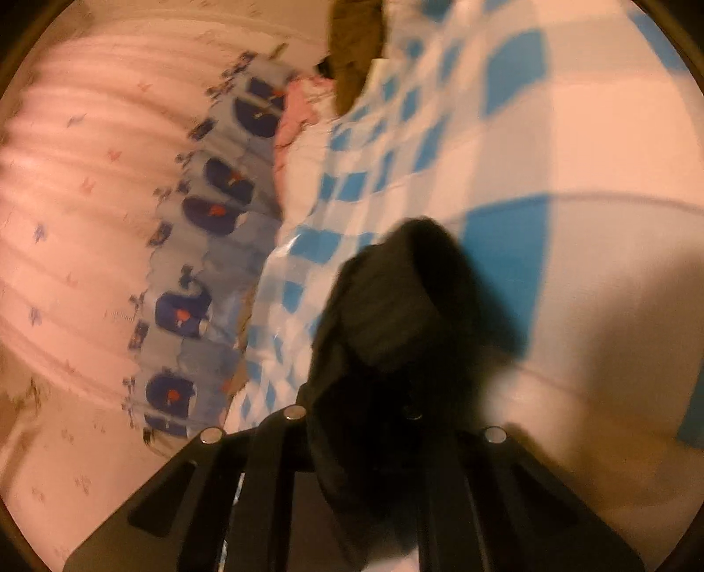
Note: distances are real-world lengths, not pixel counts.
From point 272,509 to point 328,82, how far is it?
3.178 ft

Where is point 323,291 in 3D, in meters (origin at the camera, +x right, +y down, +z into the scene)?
(-0.043, -0.004, 0.384)

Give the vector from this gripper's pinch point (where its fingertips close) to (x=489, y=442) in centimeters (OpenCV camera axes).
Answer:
(4.1, 0.9, -6.2)

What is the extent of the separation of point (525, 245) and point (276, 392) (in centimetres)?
48.7

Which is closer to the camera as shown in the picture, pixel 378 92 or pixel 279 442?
pixel 279 442

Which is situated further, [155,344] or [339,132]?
[155,344]

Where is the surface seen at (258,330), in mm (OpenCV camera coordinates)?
(-204, 76, 553)

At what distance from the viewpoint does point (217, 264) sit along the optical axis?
84.0cm

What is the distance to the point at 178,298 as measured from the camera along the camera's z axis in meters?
0.798

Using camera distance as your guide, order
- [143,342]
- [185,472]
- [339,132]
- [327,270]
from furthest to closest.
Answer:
[143,342] → [339,132] → [327,270] → [185,472]

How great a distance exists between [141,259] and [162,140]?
0.433m

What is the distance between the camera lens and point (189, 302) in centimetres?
81.3

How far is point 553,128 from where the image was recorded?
0.262 feet

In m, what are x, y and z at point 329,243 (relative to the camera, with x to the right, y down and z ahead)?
(-0.036, -0.078, 0.400)

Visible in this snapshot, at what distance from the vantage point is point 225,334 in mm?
853

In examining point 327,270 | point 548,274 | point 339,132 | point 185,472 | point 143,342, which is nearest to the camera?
point 185,472

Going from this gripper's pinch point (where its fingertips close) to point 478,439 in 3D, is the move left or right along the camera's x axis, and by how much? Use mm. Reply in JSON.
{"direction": "right", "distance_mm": 39}

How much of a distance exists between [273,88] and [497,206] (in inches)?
41.13

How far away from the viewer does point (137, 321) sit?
75.1cm

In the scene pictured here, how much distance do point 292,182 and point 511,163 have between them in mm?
793

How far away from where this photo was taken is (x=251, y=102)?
2.468 ft

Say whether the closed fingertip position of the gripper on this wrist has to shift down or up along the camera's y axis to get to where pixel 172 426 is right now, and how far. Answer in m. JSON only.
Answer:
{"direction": "down", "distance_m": 0.521}

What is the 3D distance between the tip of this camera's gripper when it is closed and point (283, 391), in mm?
372

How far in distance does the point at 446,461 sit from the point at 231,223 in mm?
924

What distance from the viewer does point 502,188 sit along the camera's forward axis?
0.359 ft

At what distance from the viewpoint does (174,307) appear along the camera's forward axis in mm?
794

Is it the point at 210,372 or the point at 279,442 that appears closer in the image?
the point at 279,442
